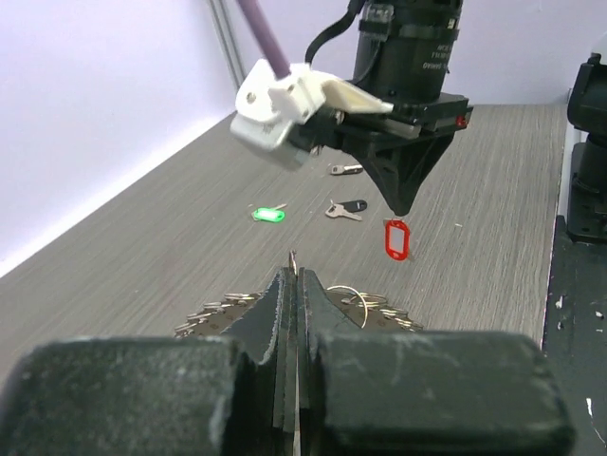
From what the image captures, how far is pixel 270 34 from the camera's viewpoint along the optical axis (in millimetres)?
148

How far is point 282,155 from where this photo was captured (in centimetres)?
17.9

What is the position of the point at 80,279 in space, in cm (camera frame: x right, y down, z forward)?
(-31.3, 6.9, 51.5)

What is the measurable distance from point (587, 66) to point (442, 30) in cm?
25.3

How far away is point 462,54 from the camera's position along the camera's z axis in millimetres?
668

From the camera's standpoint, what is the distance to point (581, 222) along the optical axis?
38.6cm

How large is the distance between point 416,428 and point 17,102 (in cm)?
74.0

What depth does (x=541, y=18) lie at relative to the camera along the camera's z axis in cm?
58.7

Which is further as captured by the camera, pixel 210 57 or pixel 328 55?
pixel 210 57

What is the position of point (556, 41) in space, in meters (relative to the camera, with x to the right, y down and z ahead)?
(0.409, -0.306, 0.599)

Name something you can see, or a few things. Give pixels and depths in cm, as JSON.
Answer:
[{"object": "green key", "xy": [267, 215], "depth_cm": 53.3}, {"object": "black key", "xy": [346, 207], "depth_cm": 50.8}]

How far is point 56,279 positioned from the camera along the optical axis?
1.732 ft

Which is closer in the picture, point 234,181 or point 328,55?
point 234,181

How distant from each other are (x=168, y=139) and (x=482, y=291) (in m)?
0.704

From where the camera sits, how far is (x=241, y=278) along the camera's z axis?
446 millimetres

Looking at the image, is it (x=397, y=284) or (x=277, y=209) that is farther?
(x=277, y=209)

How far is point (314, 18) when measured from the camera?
0.762 m

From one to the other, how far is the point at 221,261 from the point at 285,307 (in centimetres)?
39.4
